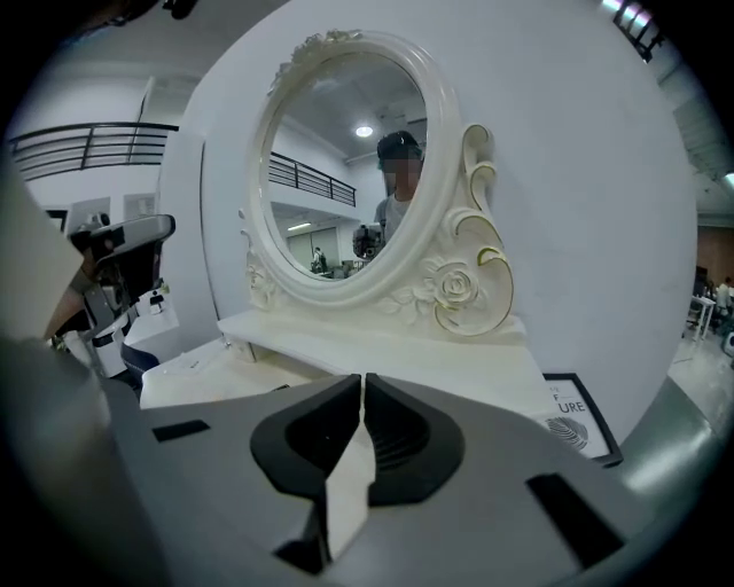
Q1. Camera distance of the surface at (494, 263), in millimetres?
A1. 205 millimetres

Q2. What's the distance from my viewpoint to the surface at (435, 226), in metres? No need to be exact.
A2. 0.23 metres

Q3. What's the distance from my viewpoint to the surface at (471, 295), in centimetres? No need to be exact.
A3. 22 centimetres

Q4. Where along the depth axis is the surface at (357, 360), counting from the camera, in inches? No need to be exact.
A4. 10 inches

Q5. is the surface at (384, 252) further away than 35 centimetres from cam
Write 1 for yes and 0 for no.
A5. 0

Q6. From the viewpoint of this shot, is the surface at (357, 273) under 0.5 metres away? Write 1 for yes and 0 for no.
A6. 1

